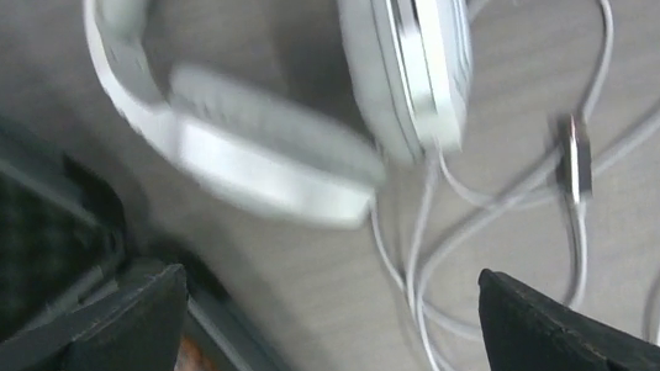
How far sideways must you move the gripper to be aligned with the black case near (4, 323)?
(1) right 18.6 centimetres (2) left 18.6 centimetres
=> 2
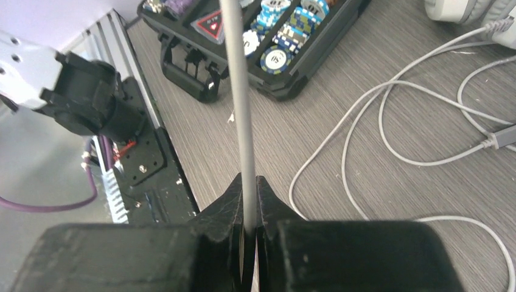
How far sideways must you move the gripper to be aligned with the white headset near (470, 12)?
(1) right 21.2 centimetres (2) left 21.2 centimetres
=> 1
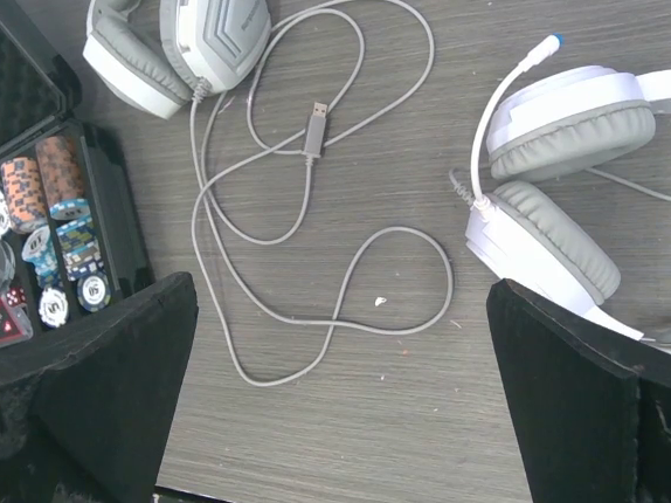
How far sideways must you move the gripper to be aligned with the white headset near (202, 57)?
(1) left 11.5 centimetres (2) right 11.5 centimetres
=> 1
